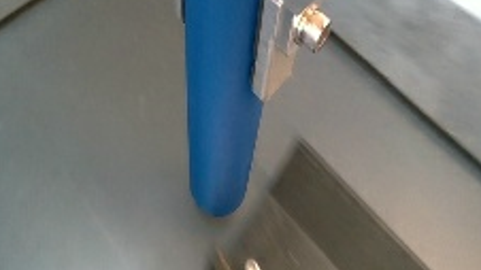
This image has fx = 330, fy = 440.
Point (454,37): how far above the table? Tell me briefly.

It's 4.9 cm up.

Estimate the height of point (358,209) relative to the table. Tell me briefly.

Its height is 3.4 cm.

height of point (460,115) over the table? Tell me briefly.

It's 2.1 cm up.

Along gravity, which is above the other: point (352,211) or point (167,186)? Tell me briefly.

It's point (352,211).

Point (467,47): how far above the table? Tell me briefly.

Its height is 4.9 cm.

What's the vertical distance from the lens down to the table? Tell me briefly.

It's 24.3 cm up.

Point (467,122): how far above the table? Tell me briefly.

It's 2.0 cm up.

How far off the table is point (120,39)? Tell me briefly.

It's 0.0 cm up.

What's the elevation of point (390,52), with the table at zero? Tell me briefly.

It's 2.3 cm up.

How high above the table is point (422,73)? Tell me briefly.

It's 2.5 cm up.

